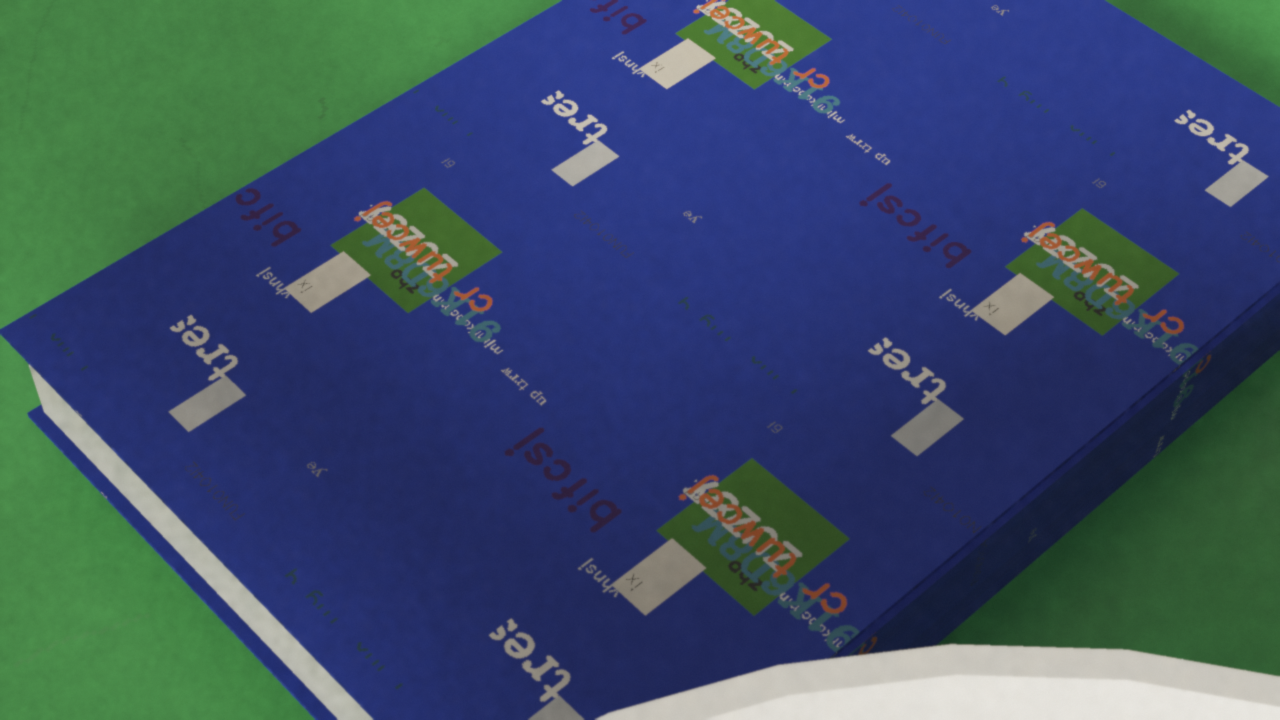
Operator: Need depth of the spot at column 508, row 99 from the camera. (in mm) No need to be exact.
Robot: Approximately 331 millimeters.
Operator: So how far away from us is the spot at column 998, row 263 in this picture (mm)? No need to be exact.
Robot: Approximately 309 millimeters.
Operator: The spot at column 670, row 666 closer than 210 millimeters to the lens?
Robot: Nope.
